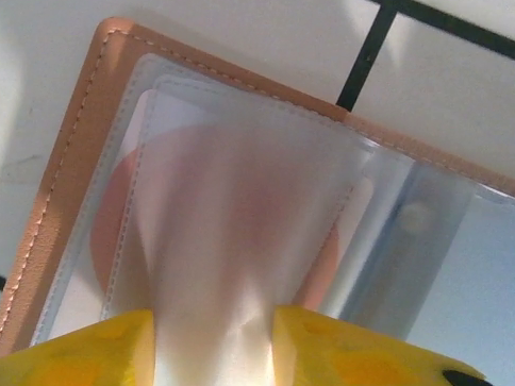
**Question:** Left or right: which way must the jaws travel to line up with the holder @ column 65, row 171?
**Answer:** left

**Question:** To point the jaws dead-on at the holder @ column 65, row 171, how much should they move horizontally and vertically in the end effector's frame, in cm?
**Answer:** 3.6 to the left, 2.7 up

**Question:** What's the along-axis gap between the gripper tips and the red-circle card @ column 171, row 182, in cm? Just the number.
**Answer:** 2.1

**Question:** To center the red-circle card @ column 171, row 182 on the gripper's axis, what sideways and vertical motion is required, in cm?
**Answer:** 0.9 to the left, 2.6 up

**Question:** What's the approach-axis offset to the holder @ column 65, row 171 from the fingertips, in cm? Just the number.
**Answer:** 2.4

